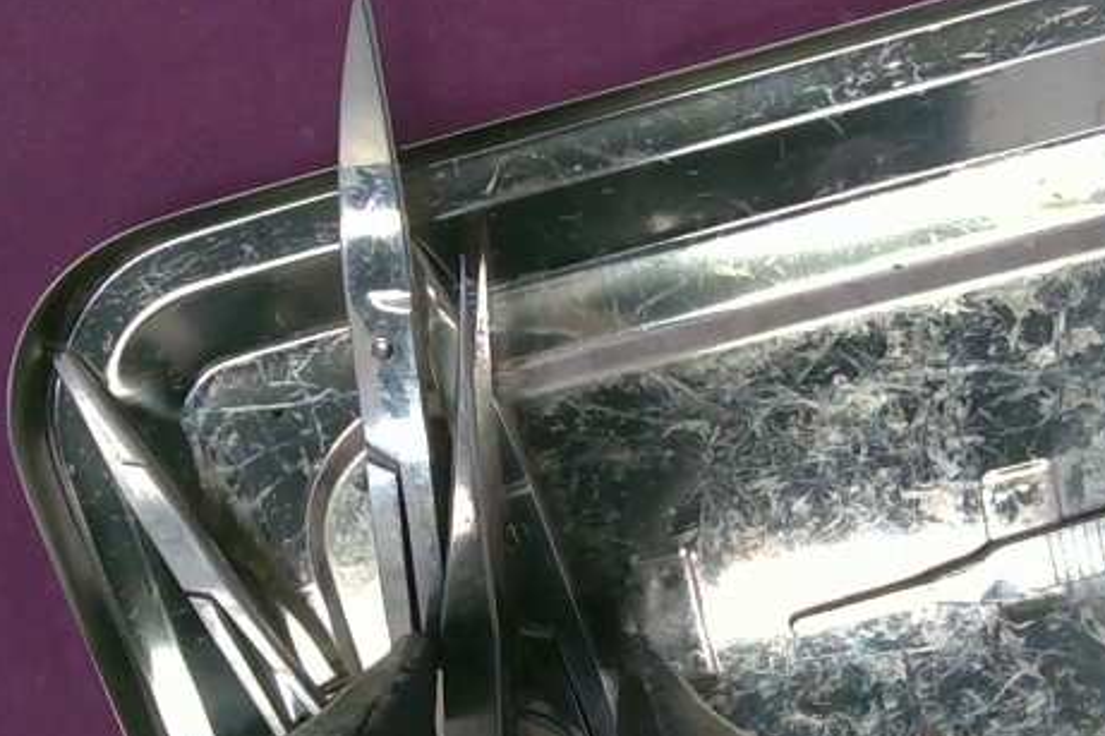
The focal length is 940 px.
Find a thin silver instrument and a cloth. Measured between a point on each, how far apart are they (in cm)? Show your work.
Thin silver instrument: pixel (384, 310), depth ≈ 13.9 cm
Cloth: pixel (27, 87), depth ≈ 14.2 cm
Difference across the image ≈ 6.6 cm
Depth difference = 14.2 - 13.9 = 0.3 cm
Straight-line distance = sqrt(difference across the image^2 + depth difference^2) = sqrt(6.6^2 + 0.3^2) = 6.6 cm
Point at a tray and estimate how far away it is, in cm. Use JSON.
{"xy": [876, 303], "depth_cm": 14.5}
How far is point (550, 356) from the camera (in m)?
0.148
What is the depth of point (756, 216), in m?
0.142
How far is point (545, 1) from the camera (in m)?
0.137
